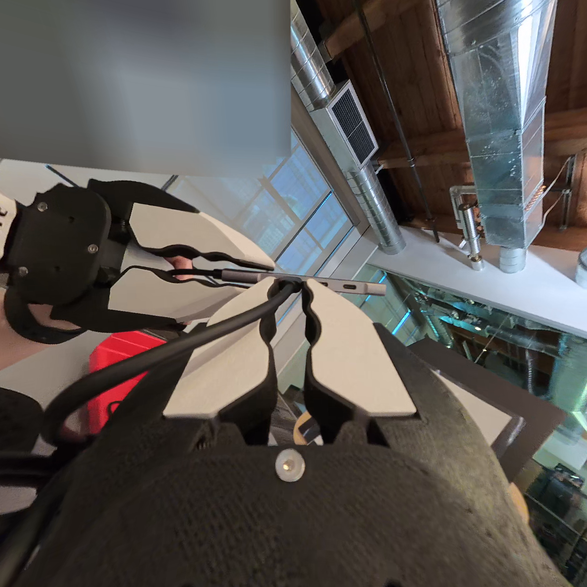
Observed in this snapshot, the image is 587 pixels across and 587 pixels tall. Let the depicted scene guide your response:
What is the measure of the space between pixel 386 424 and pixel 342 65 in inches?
138.23

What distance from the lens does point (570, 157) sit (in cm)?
198.0

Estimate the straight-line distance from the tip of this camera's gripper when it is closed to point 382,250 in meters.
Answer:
3.918

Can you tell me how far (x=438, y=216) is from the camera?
3.507 meters

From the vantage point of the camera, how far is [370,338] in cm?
8.7

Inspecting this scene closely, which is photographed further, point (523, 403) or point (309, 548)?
point (523, 403)

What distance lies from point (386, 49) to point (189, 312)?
317.8cm

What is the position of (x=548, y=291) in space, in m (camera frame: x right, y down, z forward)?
(2.372, -0.016, 2.290)

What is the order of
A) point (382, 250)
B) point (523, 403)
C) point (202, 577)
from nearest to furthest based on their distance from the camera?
point (202, 577) < point (523, 403) < point (382, 250)

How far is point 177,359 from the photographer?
3.11 inches

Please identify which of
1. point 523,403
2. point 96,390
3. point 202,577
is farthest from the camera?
point 523,403

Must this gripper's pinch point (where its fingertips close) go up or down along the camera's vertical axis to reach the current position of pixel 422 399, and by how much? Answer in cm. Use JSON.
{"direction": "down", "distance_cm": 3.6}

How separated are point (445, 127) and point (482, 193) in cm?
97.9

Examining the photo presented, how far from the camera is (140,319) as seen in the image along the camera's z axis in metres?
0.142

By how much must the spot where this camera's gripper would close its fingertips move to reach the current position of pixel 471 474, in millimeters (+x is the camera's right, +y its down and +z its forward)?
(39, 45, -93)

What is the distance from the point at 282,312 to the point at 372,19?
3.160 m

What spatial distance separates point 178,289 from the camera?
5.63 inches

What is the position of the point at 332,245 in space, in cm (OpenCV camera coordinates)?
(63.0, -76.8, 395.1)

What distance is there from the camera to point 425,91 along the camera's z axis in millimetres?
2308

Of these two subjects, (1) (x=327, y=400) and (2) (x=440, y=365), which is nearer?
(1) (x=327, y=400)

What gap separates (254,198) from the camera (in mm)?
3031

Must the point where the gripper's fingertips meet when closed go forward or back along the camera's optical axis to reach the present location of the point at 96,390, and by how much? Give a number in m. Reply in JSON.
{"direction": "back", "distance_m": 0.079}

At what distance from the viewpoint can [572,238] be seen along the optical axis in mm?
2410

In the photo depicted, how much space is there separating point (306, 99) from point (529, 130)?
1.722 metres

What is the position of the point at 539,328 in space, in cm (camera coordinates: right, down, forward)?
(287.5, 41.3, 288.3)

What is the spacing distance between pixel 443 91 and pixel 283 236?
2.167 meters

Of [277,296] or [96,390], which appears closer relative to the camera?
[96,390]
